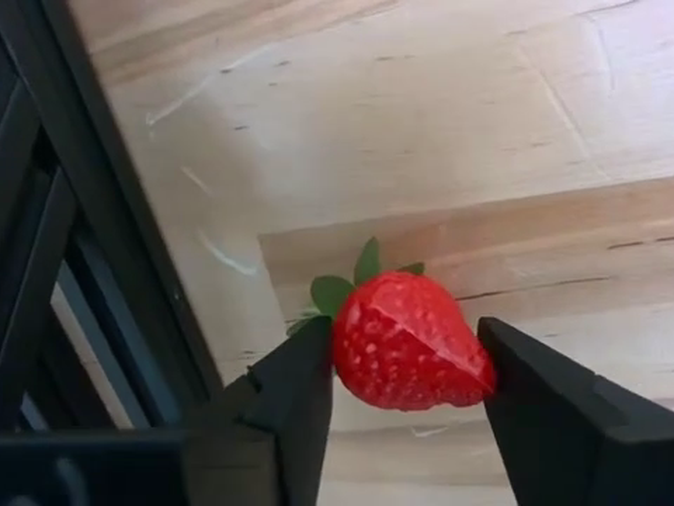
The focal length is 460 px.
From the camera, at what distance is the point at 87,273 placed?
0.396 ft

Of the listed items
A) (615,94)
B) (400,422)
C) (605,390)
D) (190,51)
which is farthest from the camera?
(400,422)

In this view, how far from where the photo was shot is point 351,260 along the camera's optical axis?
0.395 feet

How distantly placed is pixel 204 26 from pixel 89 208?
0.051 m

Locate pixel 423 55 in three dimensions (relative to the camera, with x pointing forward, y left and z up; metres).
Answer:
(0.094, -0.018, 0.041)

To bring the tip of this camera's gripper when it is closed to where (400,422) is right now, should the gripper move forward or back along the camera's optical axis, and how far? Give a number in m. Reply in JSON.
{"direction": "forward", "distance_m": 0.032}

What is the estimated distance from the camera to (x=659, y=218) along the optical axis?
94 mm

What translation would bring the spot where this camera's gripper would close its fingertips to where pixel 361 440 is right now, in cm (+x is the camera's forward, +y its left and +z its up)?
(4.0, 0.8, -4.2)

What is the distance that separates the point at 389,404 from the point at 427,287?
1.01 inches

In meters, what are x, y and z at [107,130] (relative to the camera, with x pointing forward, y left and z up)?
(0.118, 0.058, 0.031)

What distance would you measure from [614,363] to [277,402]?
3.62 inches

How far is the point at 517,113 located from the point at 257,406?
0.251 feet

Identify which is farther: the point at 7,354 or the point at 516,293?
the point at 516,293

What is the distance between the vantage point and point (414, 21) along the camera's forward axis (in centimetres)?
9.2

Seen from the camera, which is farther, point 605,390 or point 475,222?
point 475,222

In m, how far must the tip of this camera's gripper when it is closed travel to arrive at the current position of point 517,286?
0.031

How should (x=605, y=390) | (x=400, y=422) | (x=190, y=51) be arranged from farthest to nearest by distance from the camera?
(x=400, y=422) > (x=190, y=51) > (x=605, y=390)

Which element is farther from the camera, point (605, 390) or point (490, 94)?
point (490, 94)

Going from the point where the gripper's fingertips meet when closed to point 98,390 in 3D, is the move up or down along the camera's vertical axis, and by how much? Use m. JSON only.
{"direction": "down", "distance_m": 0.024}

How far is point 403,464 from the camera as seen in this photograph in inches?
5.83

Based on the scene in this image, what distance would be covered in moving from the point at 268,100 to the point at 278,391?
69 millimetres

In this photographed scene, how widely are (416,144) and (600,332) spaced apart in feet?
0.215

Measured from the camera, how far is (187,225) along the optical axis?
0.130 metres

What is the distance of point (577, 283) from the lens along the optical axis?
0.105m

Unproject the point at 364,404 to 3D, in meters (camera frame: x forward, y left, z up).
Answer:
(0.141, -0.009, -0.047)

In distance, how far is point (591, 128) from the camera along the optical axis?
91 mm

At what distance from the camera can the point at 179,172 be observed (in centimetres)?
12.3
